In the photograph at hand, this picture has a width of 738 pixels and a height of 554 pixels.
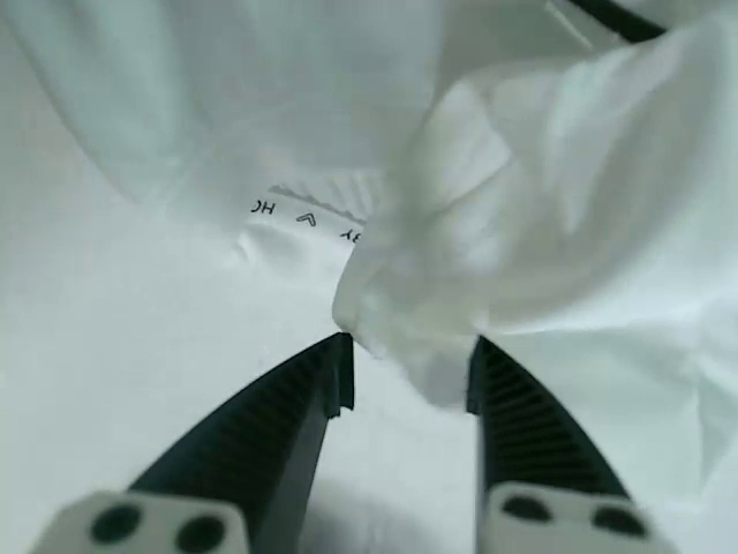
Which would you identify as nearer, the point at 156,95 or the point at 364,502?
the point at 156,95

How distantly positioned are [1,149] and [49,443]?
114 millimetres

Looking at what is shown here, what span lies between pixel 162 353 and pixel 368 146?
10.0 cm

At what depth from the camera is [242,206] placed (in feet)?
0.497

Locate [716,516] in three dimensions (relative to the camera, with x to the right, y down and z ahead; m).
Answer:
(0.125, 0.089, 0.192)

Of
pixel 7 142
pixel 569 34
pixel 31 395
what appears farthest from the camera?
pixel 31 395

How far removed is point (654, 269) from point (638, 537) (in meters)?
0.073

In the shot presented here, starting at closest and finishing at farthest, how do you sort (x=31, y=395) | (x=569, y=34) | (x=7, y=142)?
(x=569, y=34) < (x=7, y=142) < (x=31, y=395)

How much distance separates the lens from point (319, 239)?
15.4cm

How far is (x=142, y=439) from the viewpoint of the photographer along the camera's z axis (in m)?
0.195

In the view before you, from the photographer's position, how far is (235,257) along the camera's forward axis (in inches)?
6.27

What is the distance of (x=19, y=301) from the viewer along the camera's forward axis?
170 mm

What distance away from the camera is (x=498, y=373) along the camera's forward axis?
11.5cm

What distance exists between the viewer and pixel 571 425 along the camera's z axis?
96 mm

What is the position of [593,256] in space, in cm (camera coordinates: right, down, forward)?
(5.2, -0.5, 12.8)

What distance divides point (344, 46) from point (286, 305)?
0.256ft

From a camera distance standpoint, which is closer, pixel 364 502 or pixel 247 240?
pixel 247 240

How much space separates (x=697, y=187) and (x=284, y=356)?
0.415 ft

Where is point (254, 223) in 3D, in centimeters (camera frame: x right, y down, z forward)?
(-3.7, -1.6, 15.4)

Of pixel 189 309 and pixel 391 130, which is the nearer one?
pixel 391 130

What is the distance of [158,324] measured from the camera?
171mm

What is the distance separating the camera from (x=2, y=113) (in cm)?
14.4
